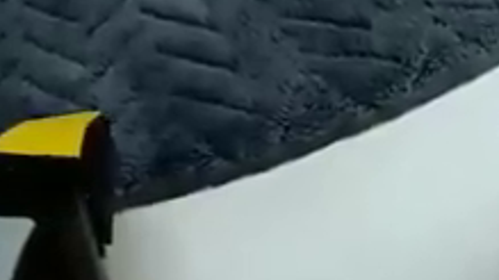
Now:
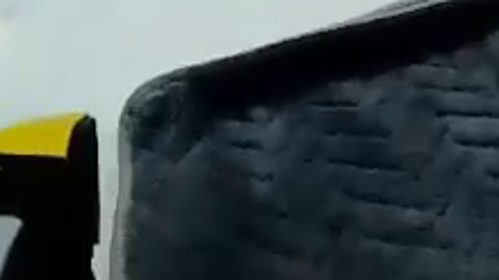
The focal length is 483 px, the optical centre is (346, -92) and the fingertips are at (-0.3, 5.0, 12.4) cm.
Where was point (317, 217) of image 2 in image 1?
out of view
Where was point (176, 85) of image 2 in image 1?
out of view
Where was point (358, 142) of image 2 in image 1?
out of view
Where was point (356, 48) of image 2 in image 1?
out of view
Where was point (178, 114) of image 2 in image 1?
out of view
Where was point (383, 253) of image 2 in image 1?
[33, 101]
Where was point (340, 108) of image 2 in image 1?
out of view
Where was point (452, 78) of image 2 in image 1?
out of view
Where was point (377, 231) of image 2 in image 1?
[36, 77]
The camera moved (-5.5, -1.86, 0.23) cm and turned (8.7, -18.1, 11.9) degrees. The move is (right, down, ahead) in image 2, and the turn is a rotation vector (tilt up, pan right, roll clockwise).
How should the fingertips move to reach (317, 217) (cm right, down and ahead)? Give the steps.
Same point in image 1: out of view, so can't triangulate
Depth by eye ≈ 15.1 cm
Right of the camera ≈ -1.1 cm
Down from the camera ≈ 11.4 cm
From the fingertips = (right, down, depth) - fingertips = (-1.1, 11.4, 15.1) - (-0.3, 5.0, 12.4) = (-0.8, 6.4, 2.7) cm
Between the fingers? no
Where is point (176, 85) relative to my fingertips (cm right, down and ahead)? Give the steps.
Same point in image 1: out of view, so can't triangulate
Depth by eye ≈ 20.5 cm
Right of the camera ≈ -8.0 cm
Down from the camera ≈ 8.3 cm
From the fingertips = (right, down, depth) - fingertips = (-8.0, 8.3, 20.5) - (-0.3, 5.0, 12.4) = (-7.7, 3.3, 8.1) cm
Between the fingers? no
